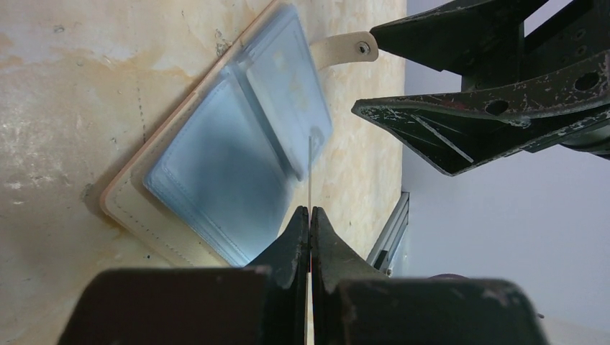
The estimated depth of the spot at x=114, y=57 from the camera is 10.4 centimeters.
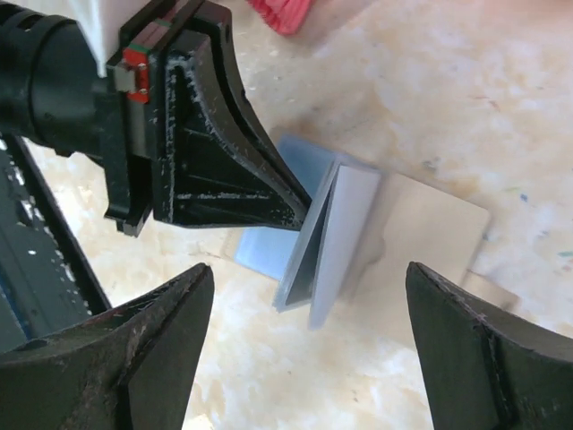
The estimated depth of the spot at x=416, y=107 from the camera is 25.1 centimeters.
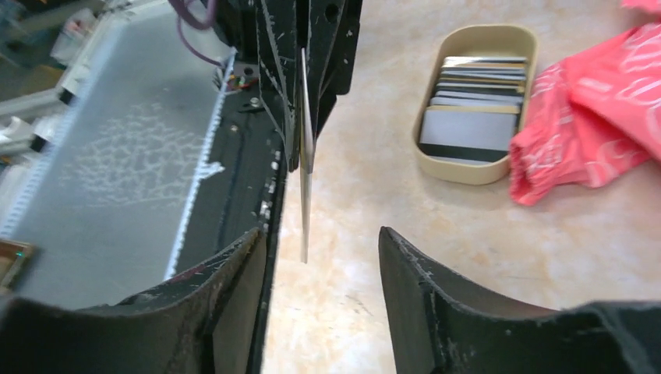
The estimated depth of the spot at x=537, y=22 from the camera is 41.4 centimeters.
